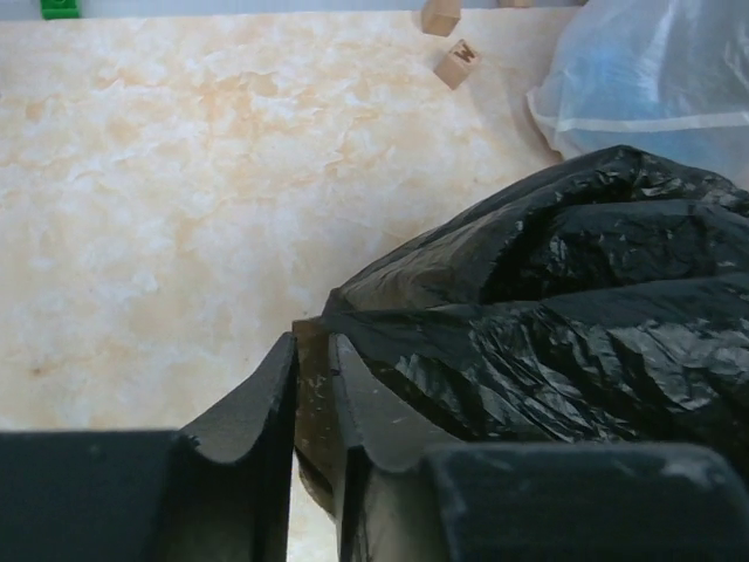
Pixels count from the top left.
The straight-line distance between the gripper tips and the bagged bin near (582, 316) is 0.09 metres.
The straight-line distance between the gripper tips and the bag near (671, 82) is 0.42 metres.
